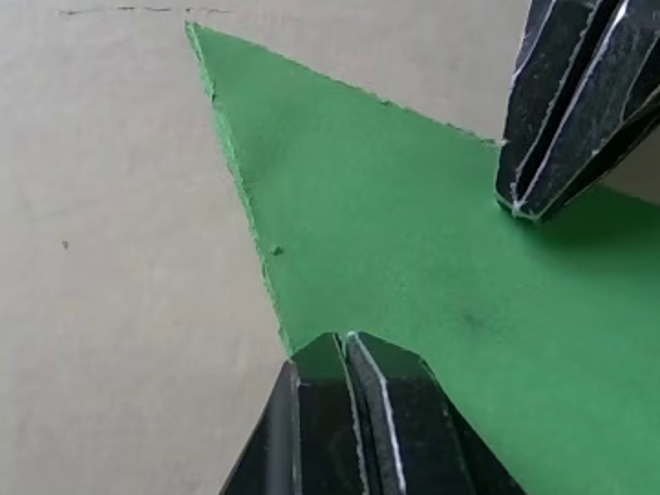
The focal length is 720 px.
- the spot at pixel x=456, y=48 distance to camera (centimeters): 14
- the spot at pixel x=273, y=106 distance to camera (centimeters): 13
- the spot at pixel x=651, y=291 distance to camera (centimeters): 11
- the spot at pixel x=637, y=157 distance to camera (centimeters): 13
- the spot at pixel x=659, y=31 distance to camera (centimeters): 10
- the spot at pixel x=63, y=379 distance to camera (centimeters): 10
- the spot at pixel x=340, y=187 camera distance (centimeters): 12
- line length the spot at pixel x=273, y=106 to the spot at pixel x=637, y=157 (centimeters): 6
